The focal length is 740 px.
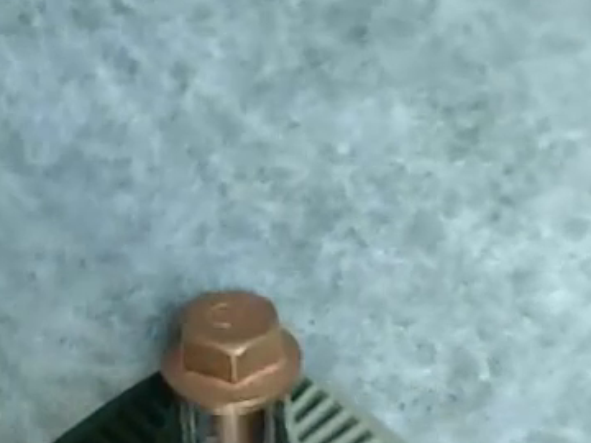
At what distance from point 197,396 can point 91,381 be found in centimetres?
2.3

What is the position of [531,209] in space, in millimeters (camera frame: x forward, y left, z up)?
(101, -31, 1)

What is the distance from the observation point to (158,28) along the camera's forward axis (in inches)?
3.66

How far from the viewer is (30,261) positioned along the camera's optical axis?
0.107 m

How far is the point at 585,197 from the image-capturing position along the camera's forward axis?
3.93 inches

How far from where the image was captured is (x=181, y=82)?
3.77 inches

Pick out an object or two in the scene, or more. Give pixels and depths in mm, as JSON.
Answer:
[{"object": "bolt", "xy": [230, 353], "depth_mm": 98}]

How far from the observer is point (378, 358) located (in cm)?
11.1

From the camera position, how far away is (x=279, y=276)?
10.6 cm

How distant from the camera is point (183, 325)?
0.104m

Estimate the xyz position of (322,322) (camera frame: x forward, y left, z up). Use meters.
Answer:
(0.109, -0.004, -0.015)

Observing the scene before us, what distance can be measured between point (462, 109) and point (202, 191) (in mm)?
35

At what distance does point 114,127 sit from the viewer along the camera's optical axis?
0.098 metres

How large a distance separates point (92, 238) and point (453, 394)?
59mm
